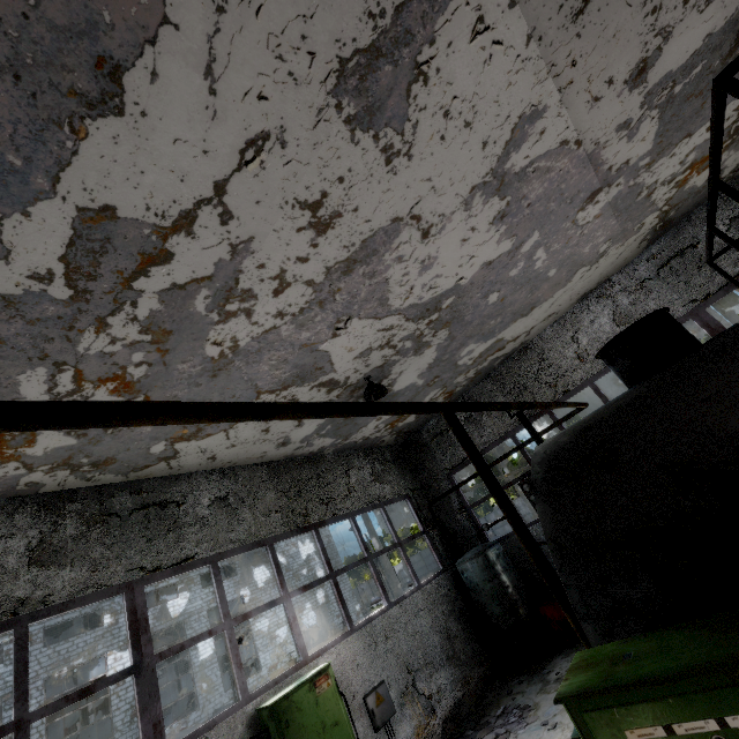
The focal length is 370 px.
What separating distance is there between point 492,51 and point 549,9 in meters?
0.62

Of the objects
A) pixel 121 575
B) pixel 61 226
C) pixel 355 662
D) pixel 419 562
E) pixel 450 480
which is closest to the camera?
pixel 61 226

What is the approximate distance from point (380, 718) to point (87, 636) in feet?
80.9

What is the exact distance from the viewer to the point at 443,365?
376 inches

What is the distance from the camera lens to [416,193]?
463cm

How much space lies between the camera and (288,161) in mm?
3613

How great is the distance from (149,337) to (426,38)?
14.2 ft

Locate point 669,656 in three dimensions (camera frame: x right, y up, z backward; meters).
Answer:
(1.40, -1.34, -1.73)

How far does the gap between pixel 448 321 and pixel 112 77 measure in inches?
247

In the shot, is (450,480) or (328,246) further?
(450,480)

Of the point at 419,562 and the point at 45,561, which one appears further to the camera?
the point at 419,562

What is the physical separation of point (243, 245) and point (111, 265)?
1.29 m

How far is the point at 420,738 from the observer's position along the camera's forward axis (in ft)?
24.9

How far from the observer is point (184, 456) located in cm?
741

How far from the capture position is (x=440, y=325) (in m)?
7.70

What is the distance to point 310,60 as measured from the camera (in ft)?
9.96

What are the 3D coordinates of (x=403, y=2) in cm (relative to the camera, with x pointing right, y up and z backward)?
(28, 298, -300)

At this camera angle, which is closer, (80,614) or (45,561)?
(45,561)

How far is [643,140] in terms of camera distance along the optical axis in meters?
5.76

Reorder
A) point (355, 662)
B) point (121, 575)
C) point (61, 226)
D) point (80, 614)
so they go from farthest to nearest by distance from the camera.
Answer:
1. point (80, 614)
2. point (355, 662)
3. point (121, 575)
4. point (61, 226)

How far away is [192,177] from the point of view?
335cm

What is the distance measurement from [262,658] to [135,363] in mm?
31322

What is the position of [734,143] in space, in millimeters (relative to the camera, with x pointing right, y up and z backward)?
(6966, 4303, -7043)
